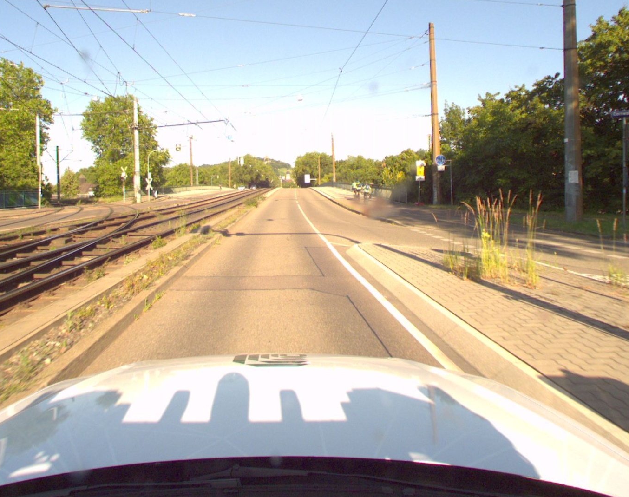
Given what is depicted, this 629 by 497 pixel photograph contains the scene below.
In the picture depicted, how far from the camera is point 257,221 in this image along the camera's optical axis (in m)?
20.6

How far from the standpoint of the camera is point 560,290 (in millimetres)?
6393

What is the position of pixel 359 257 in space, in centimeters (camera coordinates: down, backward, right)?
(13, -975, 88)

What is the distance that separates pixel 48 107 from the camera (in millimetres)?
42699

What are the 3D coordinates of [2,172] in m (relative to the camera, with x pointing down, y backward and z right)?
(-6.20, -34.72, -26.40)

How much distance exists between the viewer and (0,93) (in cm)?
3684

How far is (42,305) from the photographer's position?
5.79 m

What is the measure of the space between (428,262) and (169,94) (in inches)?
784

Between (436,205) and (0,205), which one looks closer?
(436,205)

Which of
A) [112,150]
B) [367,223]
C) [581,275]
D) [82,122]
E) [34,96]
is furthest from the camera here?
[82,122]

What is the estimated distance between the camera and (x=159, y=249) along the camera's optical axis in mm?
9992

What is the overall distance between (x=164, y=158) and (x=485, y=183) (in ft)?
161

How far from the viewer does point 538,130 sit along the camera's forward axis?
22700 millimetres

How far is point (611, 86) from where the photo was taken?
76.5 feet

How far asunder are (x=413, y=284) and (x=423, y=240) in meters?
6.71

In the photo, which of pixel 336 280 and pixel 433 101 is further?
pixel 433 101

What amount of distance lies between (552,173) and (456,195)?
6.23 meters

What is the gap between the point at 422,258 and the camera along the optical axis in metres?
8.98

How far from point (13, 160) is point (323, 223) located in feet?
97.9

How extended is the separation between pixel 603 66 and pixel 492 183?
28.4 ft

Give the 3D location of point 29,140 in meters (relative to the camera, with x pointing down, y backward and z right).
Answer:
(-9.54, -37.32, -26.03)

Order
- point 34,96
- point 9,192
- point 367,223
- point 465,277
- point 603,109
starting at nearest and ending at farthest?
point 465,277
point 367,223
point 603,109
point 9,192
point 34,96

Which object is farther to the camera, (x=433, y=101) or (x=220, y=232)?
(x=433, y=101)
